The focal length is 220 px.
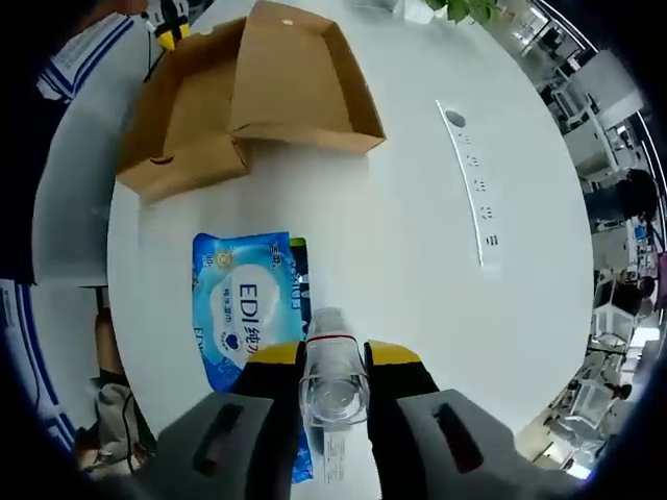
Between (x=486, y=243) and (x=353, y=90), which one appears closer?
(x=353, y=90)

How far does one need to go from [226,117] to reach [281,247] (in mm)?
219

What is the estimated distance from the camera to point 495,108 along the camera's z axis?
31.2 centimetres

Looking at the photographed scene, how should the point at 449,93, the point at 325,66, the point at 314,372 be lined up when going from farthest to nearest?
the point at 449,93 → the point at 325,66 → the point at 314,372

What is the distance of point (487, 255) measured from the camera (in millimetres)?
259

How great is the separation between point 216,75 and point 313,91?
0.712 ft

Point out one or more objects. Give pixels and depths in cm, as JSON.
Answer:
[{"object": "box", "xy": [188, 115], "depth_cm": 24.3}, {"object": "packet", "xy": [245, 302], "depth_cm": 18.8}, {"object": "socket strip", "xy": [469, 177], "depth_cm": 27.3}]

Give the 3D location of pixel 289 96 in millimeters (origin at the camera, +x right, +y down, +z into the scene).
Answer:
(-50, -167, 200)

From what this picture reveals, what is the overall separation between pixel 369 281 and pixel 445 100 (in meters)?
0.346

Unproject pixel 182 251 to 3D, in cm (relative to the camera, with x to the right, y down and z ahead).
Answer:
(-18.6, 0.7, 22.4)

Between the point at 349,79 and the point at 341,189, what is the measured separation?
167mm

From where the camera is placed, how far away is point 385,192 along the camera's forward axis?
10.06 inches

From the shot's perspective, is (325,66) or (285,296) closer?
(285,296)

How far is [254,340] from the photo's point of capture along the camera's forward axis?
183 mm

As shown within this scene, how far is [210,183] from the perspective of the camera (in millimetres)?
233

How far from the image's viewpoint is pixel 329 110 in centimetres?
23.1

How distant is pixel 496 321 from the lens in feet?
0.816

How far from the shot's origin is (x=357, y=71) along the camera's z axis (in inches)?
9.02
